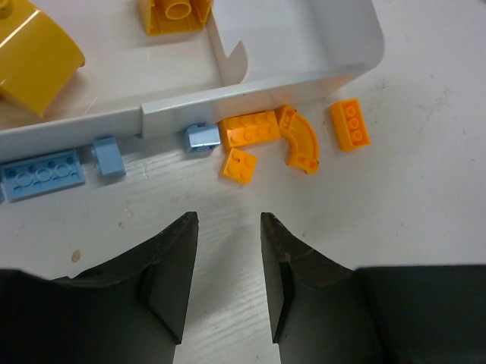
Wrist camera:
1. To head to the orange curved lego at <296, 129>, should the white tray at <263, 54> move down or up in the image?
down
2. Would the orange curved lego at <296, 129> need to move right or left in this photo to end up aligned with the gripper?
left
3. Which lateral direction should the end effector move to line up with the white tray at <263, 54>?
right
